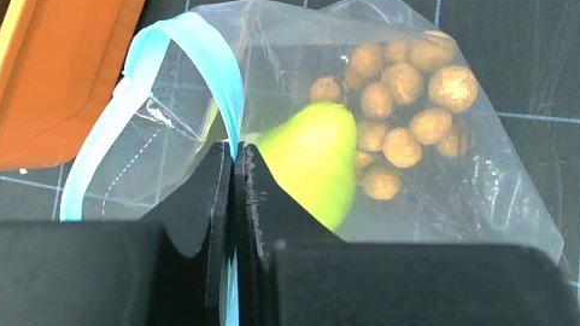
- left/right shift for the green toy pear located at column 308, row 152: Right by 38 millimeters
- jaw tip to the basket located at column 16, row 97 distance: 204 millimeters
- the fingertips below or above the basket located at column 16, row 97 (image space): Below
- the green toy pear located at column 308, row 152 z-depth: 255 millimeters
